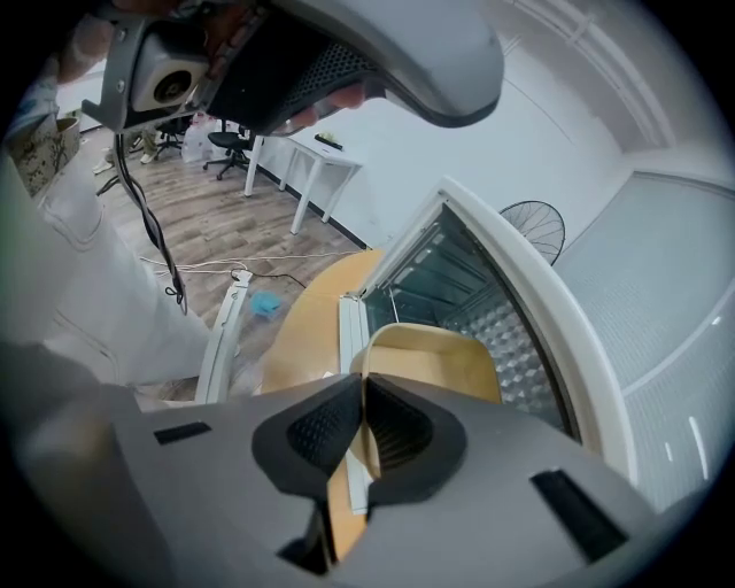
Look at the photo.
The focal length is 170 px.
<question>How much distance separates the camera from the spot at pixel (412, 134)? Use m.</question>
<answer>1.154 m</answer>
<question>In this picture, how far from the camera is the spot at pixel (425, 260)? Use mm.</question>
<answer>251 mm</answer>
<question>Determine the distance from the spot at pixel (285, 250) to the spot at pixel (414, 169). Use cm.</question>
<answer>130.7 cm</answer>
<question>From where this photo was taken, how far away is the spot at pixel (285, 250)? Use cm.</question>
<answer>131.7 cm</answer>
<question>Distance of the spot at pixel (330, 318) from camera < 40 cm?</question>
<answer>yes</answer>
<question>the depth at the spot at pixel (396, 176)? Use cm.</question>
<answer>139.7 cm</answer>
